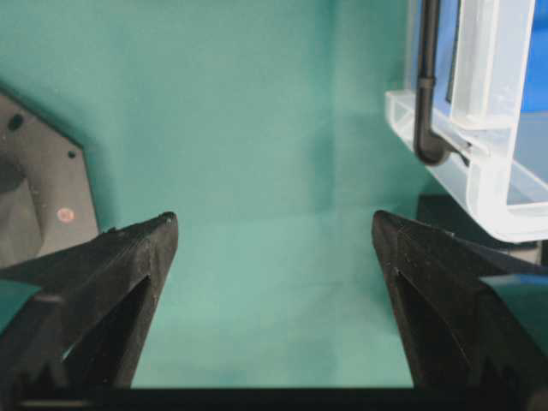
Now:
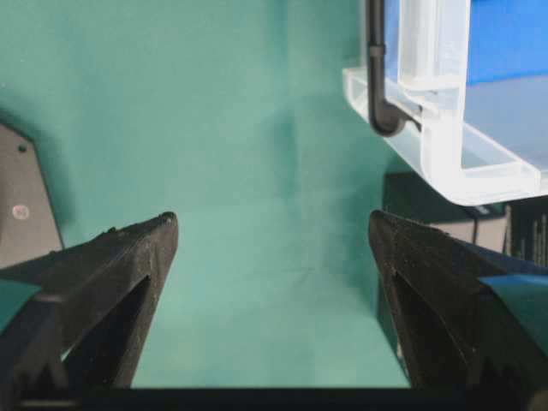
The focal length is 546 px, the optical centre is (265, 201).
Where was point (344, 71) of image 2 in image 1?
[387, 94]
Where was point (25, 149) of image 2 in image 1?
[74, 155]
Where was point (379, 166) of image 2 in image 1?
[415, 188]
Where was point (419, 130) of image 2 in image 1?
[465, 164]
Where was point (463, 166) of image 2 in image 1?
[508, 203]
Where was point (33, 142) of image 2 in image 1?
[82, 149]
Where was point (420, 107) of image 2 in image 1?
[469, 143]
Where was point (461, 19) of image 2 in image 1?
[518, 64]
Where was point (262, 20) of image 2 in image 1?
[310, 40]
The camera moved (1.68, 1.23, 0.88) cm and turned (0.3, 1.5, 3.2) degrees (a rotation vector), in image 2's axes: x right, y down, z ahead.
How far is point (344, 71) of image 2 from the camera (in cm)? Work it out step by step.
Match in image 1: (387, 94)
Lens distortion: small
Without the rotation = (387, 94) rotated by (-0.3, -1.5, -3.2) degrees = (366, 91)
Parallax in x = 366 - 344 = 22 px
Pixels from centre = 366 - 265 = 101 px
Depth = (focal length * move right - pixels from centre * move ahead) / parallax = (546 * 1.68 - 101 * 0.88) / 22 = (917.28 - 88.88) / 22 = 828.4 / 22 = 37.7 cm
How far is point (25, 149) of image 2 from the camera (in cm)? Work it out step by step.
Match in image 1: (74, 155)
Lens distortion: small
Without the rotation = (74, 155) rotated by (-0.3, -1.5, -3.2) degrees = (56, 169)
Parallax in x = 56 - 25 = 31 px
Pixels from centre = 56 - 265 = -209 px
Depth = (focal length * move right - pixels from centre * move ahead) / parallax = (546 * 1.68 - (-209) * 0.88) / 31 = (917.28 - (-183.92)) / 31 = 1101.2 / 31 = 35.5 cm
